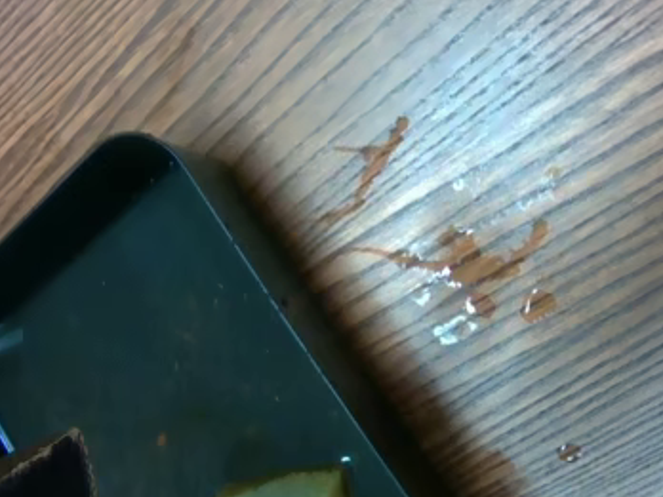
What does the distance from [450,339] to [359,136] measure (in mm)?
82

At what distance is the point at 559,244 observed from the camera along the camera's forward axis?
0.680 ft

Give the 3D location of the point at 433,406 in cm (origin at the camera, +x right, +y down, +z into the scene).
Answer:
(3.9, 5.9, 23.1)

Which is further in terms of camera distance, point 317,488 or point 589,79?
point 317,488

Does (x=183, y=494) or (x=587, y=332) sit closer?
(x=587, y=332)

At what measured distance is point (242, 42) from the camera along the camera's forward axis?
240 mm

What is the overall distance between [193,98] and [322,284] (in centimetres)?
9.1

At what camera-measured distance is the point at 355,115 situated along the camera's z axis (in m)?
0.228

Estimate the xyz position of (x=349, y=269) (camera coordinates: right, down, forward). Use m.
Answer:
(0.007, 0.008, 0.236)

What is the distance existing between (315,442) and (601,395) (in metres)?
0.110

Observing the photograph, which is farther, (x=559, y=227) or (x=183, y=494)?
(x=183, y=494)

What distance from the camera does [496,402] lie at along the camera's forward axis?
0.729 ft

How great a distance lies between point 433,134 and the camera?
0.716ft

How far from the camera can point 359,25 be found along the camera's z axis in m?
0.223

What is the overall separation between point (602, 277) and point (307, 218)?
11.0 centimetres

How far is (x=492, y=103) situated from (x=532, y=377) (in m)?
0.098

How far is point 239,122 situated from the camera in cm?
24.5

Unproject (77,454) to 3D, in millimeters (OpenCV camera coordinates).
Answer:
(-38, 31, 97)

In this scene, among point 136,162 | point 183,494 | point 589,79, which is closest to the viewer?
point 589,79

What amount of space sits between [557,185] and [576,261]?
0.027 meters

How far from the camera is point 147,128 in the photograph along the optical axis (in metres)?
0.261

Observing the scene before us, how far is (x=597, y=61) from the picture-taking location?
19.5 centimetres

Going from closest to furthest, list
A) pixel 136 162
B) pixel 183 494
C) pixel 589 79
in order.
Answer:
pixel 589 79, pixel 136 162, pixel 183 494
